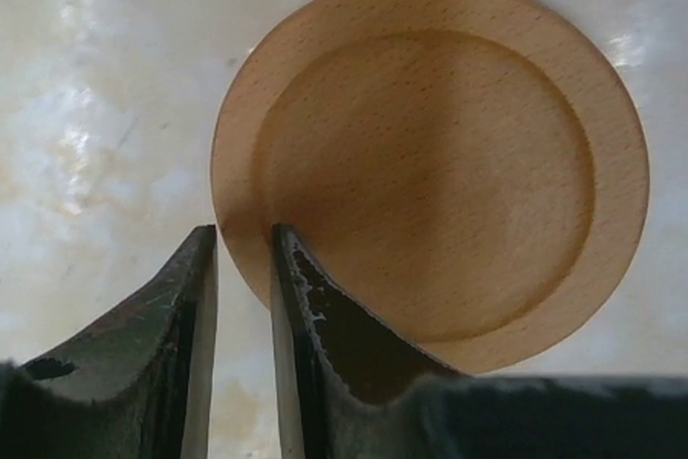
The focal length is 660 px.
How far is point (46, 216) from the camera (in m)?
0.175
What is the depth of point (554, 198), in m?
0.134
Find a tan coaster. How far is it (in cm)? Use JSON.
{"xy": [430, 135], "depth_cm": 13.7}
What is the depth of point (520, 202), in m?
0.135
